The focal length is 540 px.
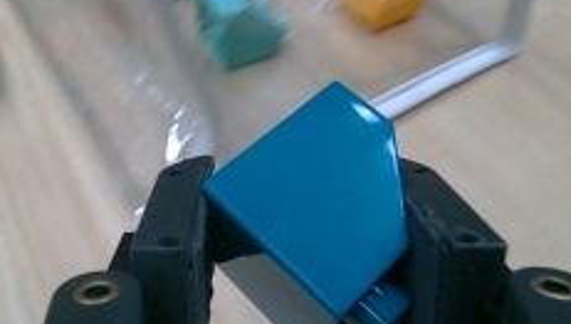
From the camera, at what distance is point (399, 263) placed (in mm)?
88

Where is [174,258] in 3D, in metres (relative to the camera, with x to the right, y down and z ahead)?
(-0.015, 0.013, 0.071)

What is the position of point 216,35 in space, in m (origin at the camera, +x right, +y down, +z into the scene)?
(-0.031, -0.055, 0.233)

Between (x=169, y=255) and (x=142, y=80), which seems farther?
(x=142, y=80)

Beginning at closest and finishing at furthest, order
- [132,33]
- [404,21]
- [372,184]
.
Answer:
1. [372,184]
2. [132,33]
3. [404,21]

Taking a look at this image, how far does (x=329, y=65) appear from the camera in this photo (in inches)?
9.95

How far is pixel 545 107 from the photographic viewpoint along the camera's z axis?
0.25 metres

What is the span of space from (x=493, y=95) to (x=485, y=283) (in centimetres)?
19.4

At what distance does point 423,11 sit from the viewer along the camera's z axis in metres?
0.29

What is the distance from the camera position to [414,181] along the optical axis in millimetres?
95

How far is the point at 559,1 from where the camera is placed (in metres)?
0.31

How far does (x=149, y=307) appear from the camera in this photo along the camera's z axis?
2.82 inches

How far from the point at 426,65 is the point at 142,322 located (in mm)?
223

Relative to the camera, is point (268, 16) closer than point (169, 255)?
No

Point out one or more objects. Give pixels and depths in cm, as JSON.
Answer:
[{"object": "blue block", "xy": [312, 201], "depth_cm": 9.0}]

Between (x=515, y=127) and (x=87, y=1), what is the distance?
8.35 inches

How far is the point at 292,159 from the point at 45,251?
0.12 m

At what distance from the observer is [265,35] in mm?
242
